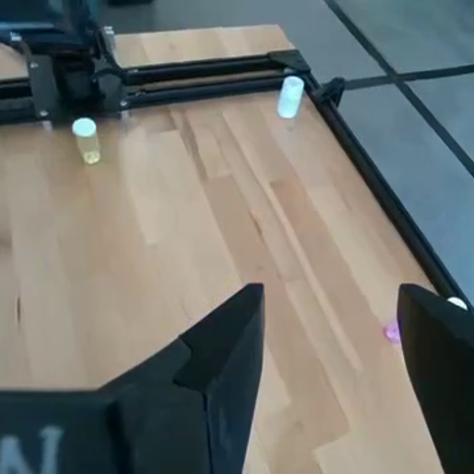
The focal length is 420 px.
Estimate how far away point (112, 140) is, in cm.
61.0
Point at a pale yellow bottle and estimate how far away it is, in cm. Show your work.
Position in the image: (84, 131)
Opposite edges: (81, 119), (95, 162)
Span in pixels = √((95 − 81)² + (162 − 119)²) = 45 px
Real span ≈ 6.2 cm
Distance = focal length × real span ÷ span in pixels = 420 × 6.2 ÷ 45 = 57.9 cm
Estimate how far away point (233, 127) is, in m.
0.67
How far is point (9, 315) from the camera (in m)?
0.45
